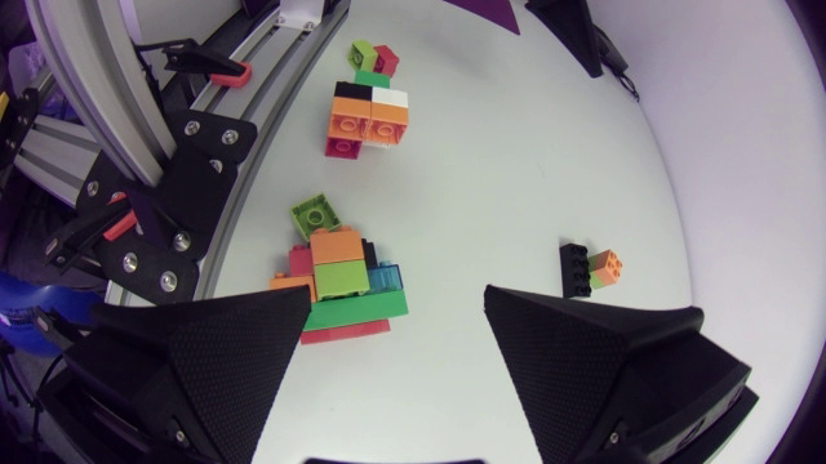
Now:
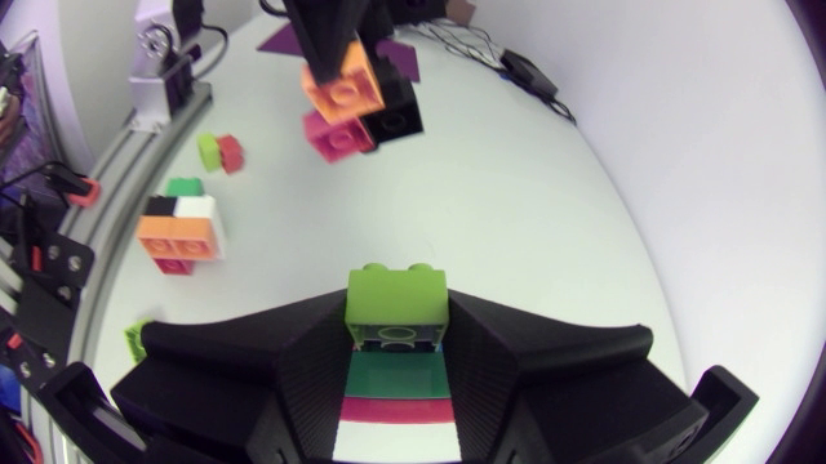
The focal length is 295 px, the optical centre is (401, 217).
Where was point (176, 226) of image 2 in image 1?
[374, 109]
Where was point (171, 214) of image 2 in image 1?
[368, 99]
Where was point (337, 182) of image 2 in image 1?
[472, 104]
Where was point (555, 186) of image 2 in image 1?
[621, 150]
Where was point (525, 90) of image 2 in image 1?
[600, 60]
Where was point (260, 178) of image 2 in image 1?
[409, 88]
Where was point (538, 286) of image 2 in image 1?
[607, 223]
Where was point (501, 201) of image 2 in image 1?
[585, 150]
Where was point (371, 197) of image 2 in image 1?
[498, 123]
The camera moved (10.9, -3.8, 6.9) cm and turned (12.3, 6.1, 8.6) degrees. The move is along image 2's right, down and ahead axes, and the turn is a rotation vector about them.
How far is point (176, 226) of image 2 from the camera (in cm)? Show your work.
Same point in image 1: (374, 109)
Lens distortion: too large to triangulate
Depth ≈ 16.7 cm
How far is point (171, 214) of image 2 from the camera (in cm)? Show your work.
Same point in image 1: (368, 99)
Lens distortion: too large to triangulate
Depth ≈ 17.0 cm
